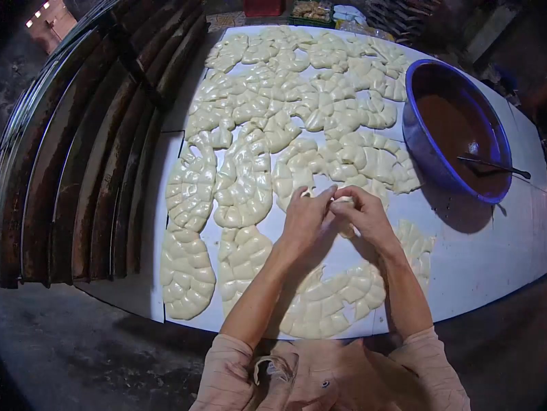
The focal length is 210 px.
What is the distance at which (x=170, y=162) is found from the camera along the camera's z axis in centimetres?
48.3

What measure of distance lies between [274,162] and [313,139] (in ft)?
0.350

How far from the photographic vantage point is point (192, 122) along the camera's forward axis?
0.504m

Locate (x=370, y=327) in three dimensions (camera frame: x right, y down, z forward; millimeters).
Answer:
(218, 281, 385)

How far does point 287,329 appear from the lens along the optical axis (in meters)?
0.388

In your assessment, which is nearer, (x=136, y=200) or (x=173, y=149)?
(x=136, y=200)

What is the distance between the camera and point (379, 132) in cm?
47.1

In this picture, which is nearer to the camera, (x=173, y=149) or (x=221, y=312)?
(x=221, y=312)

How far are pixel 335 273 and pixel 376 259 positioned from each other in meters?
0.098

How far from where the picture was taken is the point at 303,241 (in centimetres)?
33.2

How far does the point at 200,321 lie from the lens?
0.407m

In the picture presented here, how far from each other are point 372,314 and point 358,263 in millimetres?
137

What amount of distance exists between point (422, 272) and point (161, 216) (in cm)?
64.4

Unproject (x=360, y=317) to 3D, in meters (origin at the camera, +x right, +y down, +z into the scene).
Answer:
(0.191, 0.252, 0.393)

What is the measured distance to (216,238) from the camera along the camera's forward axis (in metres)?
0.442

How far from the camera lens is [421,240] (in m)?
0.415

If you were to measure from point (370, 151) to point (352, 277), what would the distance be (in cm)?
29.8

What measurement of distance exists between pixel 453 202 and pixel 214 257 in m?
0.646

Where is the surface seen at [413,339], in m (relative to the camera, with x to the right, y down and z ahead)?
(0.247, 0.243, 0.256)

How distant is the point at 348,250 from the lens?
41.9cm
